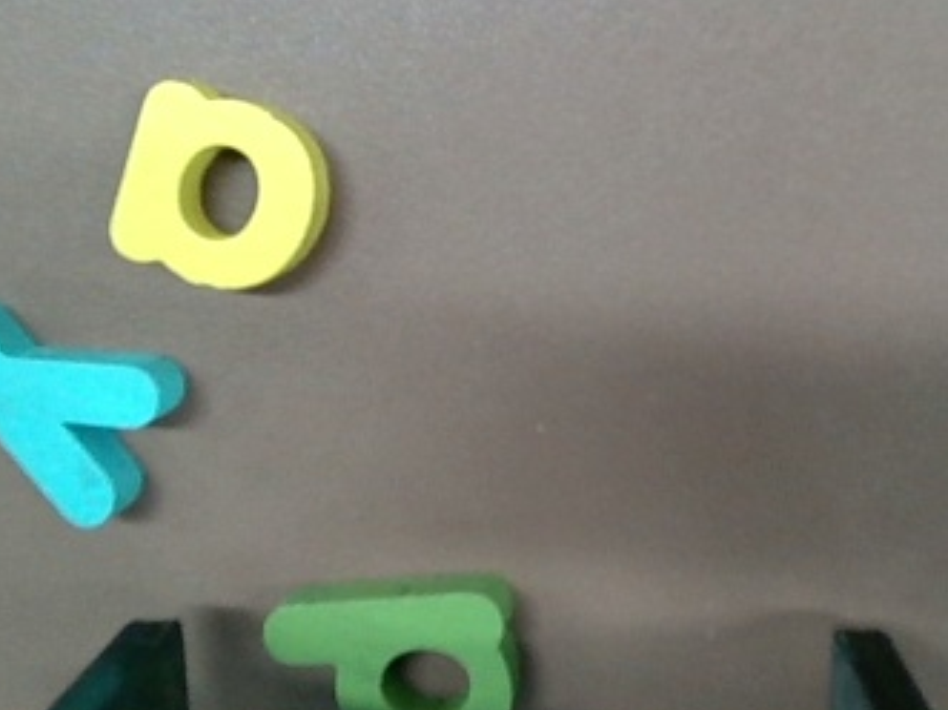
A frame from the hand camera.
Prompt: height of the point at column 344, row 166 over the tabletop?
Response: The point at column 344, row 166 is 0.0 cm above the tabletop.

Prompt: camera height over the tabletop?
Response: The camera is 14.6 cm above the tabletop.

